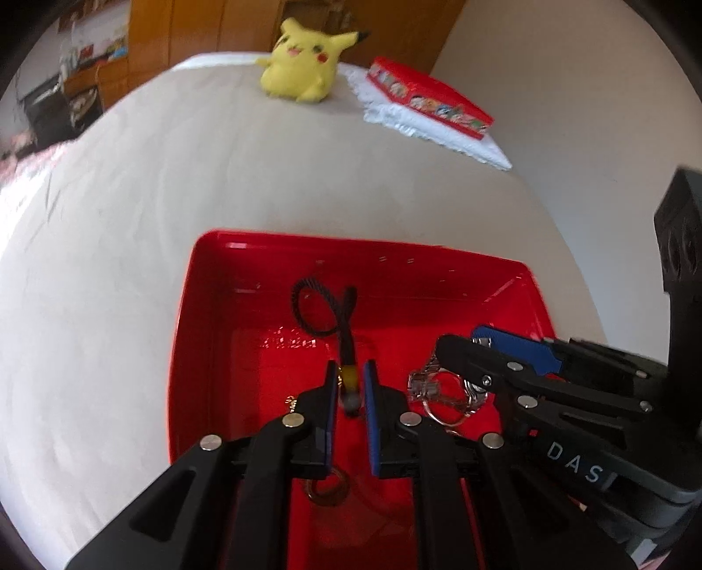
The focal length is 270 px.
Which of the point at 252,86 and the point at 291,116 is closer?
the point at 291,116

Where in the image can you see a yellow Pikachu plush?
(303, 62)

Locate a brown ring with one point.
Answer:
[327,487]

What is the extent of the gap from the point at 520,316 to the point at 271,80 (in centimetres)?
49.3

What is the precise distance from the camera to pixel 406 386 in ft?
0.619

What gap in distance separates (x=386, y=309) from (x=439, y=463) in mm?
159

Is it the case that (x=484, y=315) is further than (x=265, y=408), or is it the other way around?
(x=484, y=315)

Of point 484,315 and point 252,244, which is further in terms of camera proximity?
point 484,315

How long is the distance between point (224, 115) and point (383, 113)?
0.275 meters

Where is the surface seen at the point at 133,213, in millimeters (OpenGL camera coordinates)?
(-210, 82, -187)

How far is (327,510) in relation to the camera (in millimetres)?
133

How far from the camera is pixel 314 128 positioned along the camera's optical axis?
32.9 cm

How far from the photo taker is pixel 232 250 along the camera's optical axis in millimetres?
144

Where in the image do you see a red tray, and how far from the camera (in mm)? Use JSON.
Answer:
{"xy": [189, 351], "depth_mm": 114}

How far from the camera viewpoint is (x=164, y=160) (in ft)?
0.748

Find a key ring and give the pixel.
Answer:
(439, 395)

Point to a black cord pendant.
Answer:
(325,307)

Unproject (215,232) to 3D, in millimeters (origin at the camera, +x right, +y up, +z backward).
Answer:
(-73, 36, -128)

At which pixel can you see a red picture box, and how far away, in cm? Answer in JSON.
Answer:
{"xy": [430, 97], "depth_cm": 39.1}

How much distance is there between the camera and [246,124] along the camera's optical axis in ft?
0.975

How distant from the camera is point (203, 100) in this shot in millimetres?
314

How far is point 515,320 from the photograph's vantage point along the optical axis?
0.207 m

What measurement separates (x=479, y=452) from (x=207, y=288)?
15.5cm
